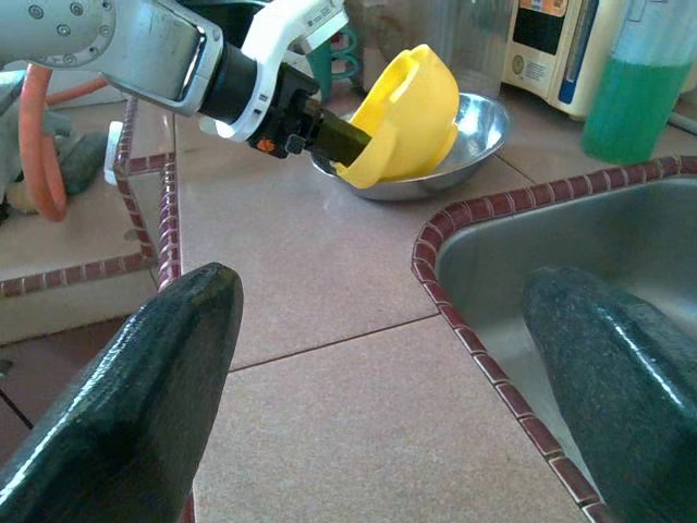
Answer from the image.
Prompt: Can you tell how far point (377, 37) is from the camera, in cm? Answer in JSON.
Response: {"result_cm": 47.7}

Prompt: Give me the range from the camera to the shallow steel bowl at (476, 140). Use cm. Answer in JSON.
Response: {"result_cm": 36.8}

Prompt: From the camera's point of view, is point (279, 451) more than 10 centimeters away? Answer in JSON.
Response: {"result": true}

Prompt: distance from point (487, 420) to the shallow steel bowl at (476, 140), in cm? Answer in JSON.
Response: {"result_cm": 24.6}

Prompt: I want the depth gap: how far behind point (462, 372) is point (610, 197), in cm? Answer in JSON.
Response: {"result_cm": 15.3}

